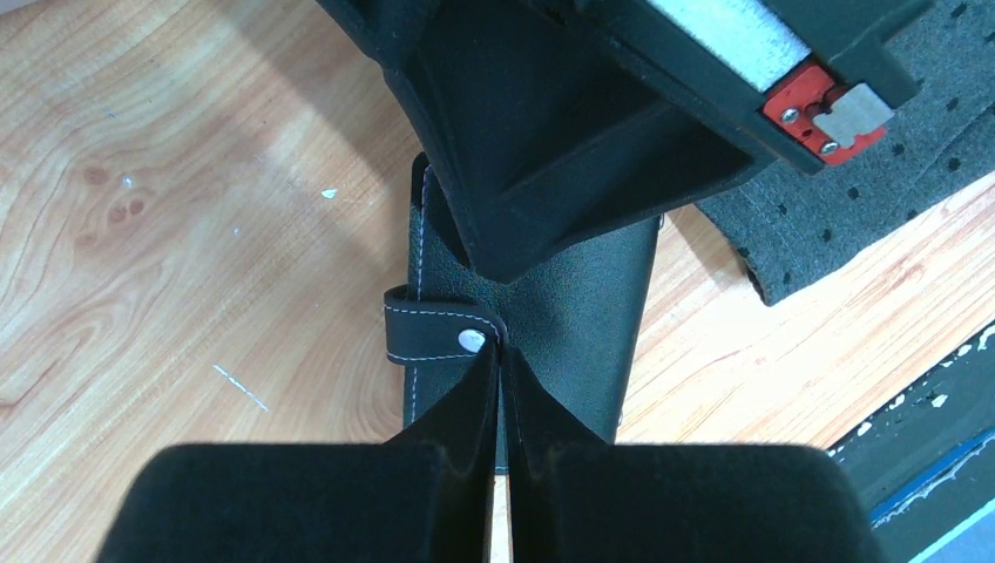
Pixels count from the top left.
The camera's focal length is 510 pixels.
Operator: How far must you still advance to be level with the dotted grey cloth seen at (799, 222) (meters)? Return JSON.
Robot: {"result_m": 0.043}
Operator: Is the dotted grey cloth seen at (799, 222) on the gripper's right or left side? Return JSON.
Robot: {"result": "right"}
